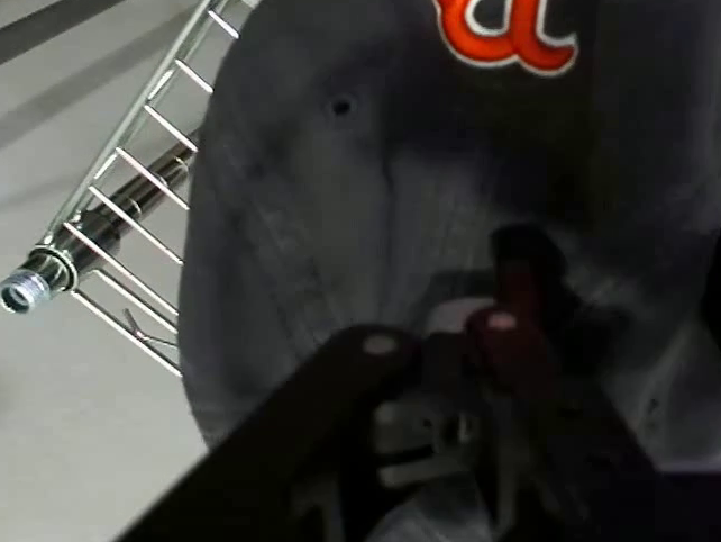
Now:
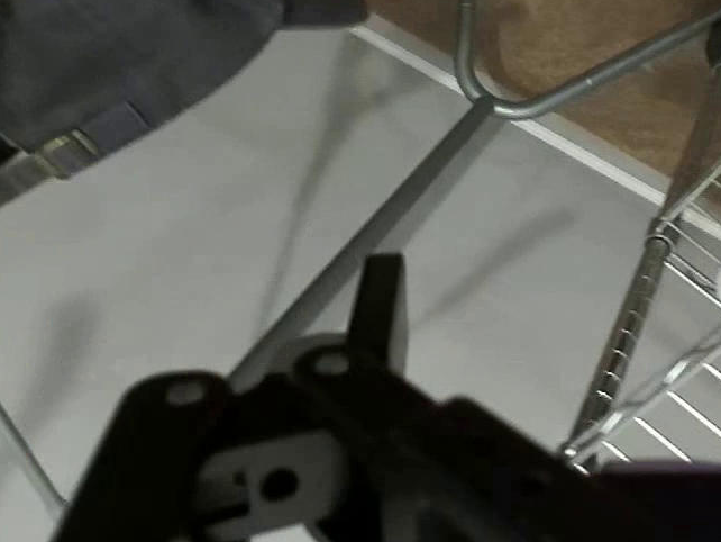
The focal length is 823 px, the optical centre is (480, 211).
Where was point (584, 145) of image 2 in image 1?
hidden
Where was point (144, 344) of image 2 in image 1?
out of view
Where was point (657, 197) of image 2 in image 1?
hidden
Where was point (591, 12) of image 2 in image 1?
out of view
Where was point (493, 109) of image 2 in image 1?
out of view
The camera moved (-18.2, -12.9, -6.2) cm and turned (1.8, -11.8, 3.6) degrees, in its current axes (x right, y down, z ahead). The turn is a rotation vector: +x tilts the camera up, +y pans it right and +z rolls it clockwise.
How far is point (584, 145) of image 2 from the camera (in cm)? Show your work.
Match in image 1: hidden, so can't triangulate
Depth by eye ≈ 146.9 cm
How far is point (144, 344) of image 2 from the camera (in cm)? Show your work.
Match in image 1: out of view, so can't triangulate
Depth by eye ≈ 87.0 cm
